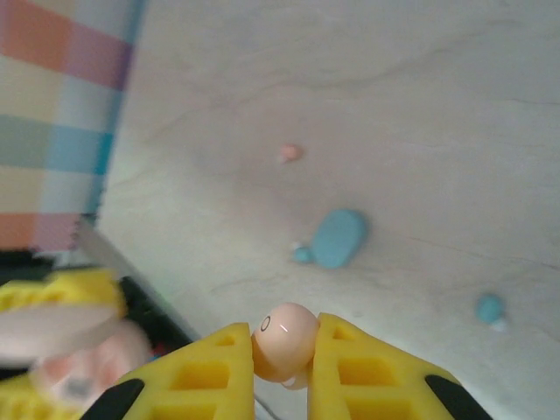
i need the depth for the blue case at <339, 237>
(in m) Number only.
0.318
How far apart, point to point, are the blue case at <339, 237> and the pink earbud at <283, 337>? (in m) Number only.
0.245
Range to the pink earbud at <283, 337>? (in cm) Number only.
7.9
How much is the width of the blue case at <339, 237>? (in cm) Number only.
4.1
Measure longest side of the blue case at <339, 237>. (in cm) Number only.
6.3
